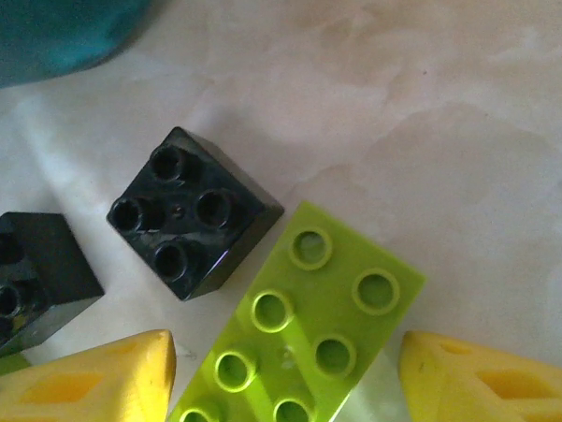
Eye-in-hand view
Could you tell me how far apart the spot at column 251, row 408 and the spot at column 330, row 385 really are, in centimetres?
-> 1.9cm.
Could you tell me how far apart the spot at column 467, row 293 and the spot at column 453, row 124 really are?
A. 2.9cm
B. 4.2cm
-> B
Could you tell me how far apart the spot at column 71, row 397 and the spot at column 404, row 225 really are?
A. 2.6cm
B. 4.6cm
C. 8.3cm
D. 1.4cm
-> C
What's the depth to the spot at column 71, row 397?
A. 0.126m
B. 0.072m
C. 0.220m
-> B
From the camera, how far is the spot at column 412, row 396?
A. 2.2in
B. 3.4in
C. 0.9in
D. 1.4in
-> B
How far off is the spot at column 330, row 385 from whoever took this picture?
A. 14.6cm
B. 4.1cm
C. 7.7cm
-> C
